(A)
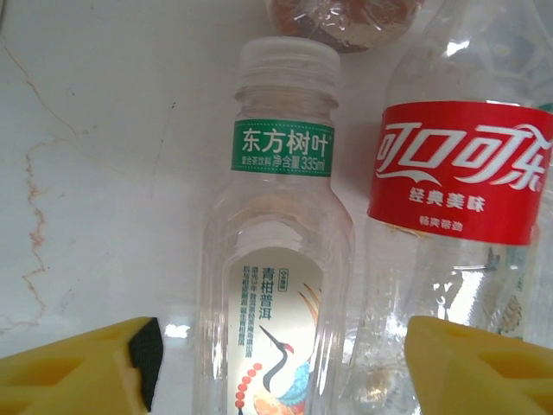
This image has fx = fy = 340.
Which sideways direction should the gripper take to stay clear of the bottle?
Left.
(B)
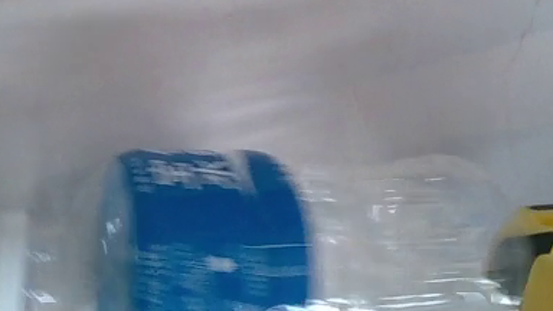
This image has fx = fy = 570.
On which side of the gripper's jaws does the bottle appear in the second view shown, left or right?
Left.
